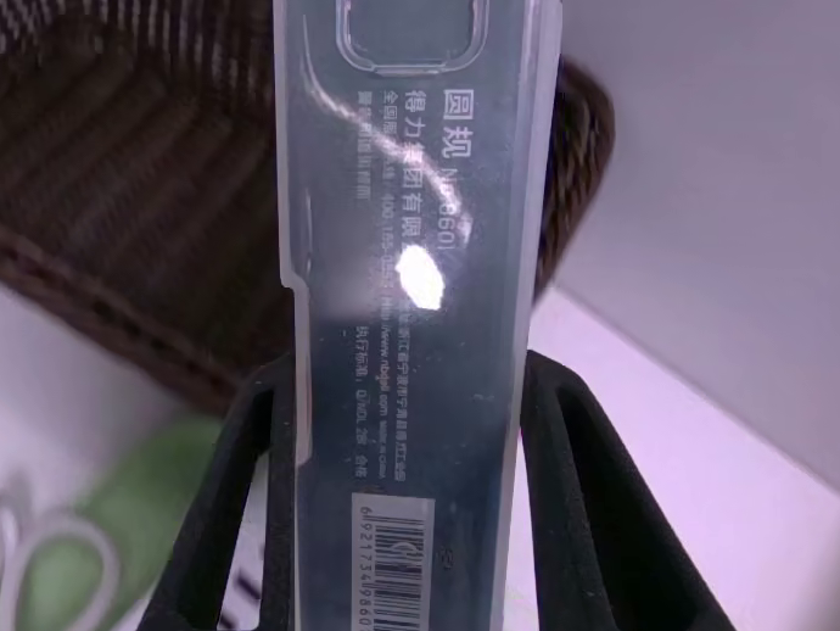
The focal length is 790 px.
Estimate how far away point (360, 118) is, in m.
0.090
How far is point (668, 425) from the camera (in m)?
0.369
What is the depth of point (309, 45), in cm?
8.8
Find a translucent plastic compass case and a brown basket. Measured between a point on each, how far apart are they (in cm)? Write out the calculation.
Translucent plastic compass case: pixel (412, 52), depth: about 8.7 cm
Brown basket: pixel (39, 107), depth: about 37.6 cm
Gap in the image plane: about 18.5 cm
Depth gap = 37.6 - 8.7 = 28.9 cm
Straight-line distance = sqrt(gap in the image plane^2 + depth gap^2) = sqrt(18.5^2 + 28.9^2) = 34.3 cm
